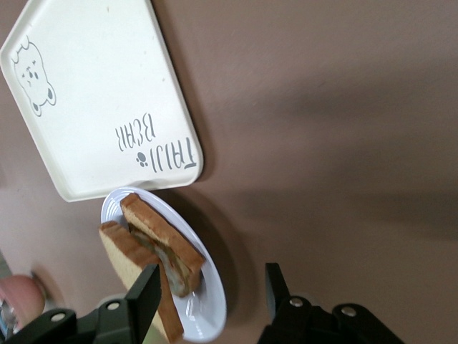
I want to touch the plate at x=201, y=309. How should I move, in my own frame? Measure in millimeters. left: 23; down: 125; forward: 157
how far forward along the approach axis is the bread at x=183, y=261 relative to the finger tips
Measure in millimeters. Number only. 106
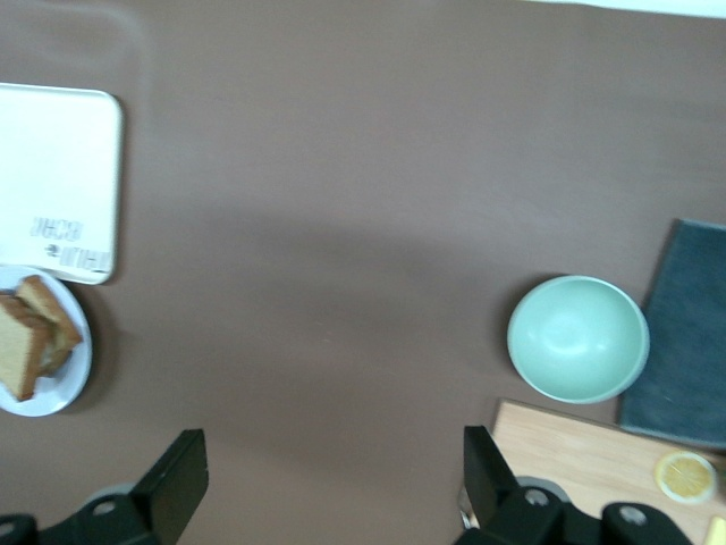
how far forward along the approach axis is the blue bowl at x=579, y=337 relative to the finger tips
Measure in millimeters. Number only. 318
